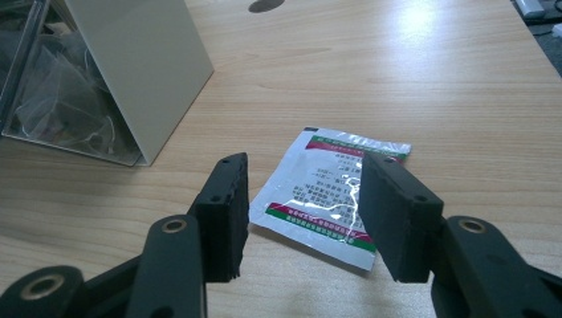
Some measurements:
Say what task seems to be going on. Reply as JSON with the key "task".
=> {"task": "picking up the sachet from the table"}
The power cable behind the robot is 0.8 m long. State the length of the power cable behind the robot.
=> 0.8 m
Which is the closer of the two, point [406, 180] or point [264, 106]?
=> point [406, 180]
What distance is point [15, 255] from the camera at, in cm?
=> 19.0
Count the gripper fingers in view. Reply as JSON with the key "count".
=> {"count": 2}
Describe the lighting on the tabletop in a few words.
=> Fairly dim, with a bright glare near the top
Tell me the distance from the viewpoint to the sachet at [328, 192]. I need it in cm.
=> 15.8
